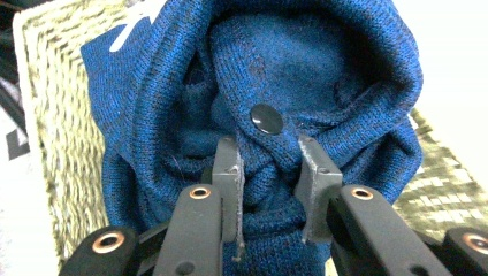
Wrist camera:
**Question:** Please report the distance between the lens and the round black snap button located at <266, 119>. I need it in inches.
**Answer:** 3.6 in

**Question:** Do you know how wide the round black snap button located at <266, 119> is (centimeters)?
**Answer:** 1.1 cm

